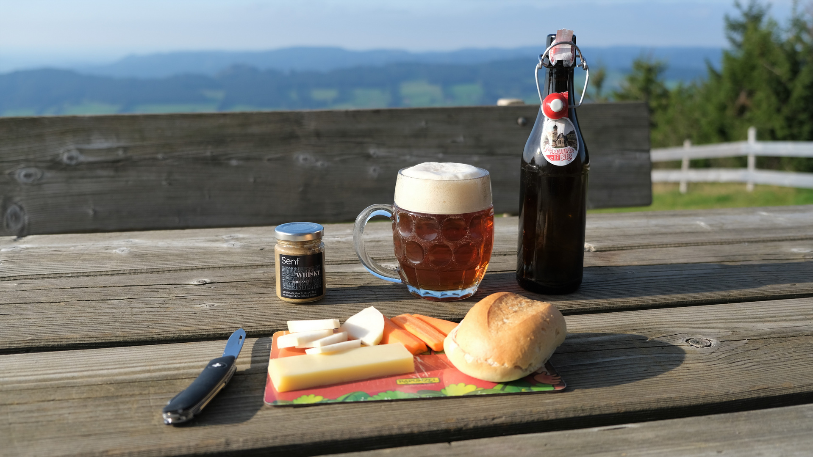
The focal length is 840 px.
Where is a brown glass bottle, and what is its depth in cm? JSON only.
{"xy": [553, 198], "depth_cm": 84.6}
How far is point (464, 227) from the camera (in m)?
0.837
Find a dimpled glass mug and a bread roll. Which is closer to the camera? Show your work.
Dimpled glass mug: pixel (436, 230), depth ≈ 84.0 cm
Bread roll: pixel (505, 337), depth ≈ 67.0 cm
Comparison: 67.0 < 84.0
Closer to the camera: bread roll
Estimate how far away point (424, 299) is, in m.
0.871
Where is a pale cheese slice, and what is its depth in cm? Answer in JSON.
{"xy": [340, 366], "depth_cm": 66.9}
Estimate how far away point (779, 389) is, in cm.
66.7
